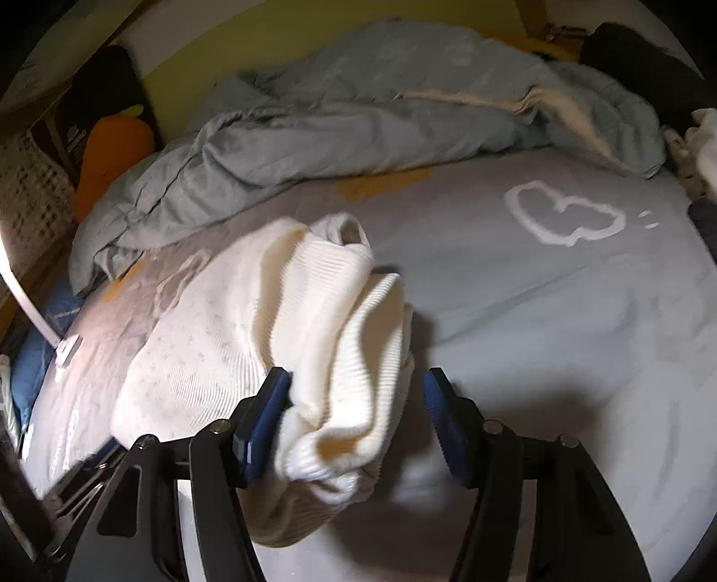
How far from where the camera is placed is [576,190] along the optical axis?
216 millimetres

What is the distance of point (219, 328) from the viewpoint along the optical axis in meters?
0.138

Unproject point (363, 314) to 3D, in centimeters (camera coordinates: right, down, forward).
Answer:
(0.2, 0.5, 10.7)

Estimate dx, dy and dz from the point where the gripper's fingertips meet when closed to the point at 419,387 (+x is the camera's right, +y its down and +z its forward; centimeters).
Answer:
(3.2, 1.1, 1.6)

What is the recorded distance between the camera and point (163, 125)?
0.691 m

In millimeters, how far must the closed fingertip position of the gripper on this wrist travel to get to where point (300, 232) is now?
79

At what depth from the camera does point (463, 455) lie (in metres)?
0.066

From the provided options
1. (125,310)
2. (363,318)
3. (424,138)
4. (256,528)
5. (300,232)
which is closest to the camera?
(256,528)

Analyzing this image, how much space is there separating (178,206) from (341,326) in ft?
1.838

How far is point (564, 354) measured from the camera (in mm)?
125

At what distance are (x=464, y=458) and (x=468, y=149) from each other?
1.222 feet

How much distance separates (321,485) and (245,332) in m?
0.082

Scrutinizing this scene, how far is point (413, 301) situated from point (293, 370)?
0.364ft

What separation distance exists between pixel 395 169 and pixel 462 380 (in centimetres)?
30.6

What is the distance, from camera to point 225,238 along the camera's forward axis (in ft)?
1.291

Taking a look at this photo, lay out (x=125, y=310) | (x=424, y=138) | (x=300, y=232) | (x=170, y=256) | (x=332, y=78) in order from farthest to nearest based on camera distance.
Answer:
1. (x=332, y=78)
2. (x=170, y=256)
3. (x=125, y=310)
4. (x=424, y=138)
5. (x=300, y=232)

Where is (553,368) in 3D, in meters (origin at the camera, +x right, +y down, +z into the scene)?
(0.109, 0.037, 0.123)

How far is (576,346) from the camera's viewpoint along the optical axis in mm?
124

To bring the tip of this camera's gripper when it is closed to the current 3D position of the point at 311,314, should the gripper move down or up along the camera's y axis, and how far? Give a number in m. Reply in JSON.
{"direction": "up", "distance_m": 0.031}

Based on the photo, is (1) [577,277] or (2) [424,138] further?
(2) [424,138]

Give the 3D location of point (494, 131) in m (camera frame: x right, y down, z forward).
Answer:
(0.191, -0.240, 0.297)

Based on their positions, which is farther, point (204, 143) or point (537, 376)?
point (204, 143)

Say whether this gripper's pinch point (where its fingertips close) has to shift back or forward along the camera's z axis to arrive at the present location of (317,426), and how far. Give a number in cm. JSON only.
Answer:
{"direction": "back", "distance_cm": 4.0}

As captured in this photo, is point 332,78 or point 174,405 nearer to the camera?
point 174,405

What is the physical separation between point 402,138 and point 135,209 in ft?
2.173

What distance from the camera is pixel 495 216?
0.743 ft

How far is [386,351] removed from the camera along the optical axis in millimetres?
110
